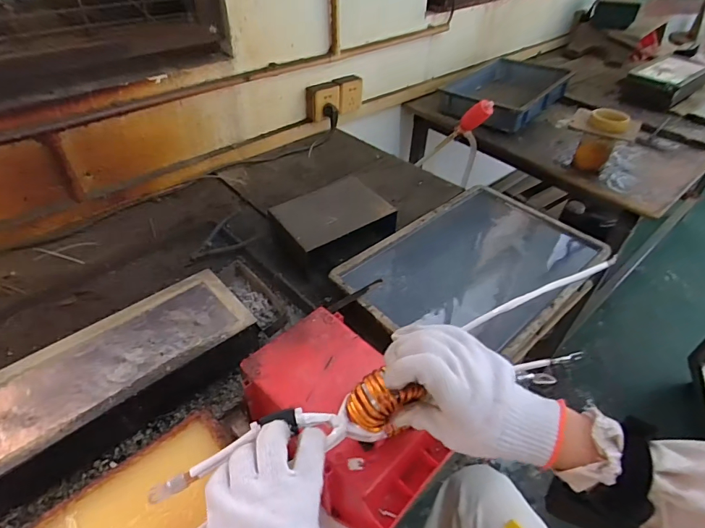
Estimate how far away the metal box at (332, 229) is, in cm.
81.6
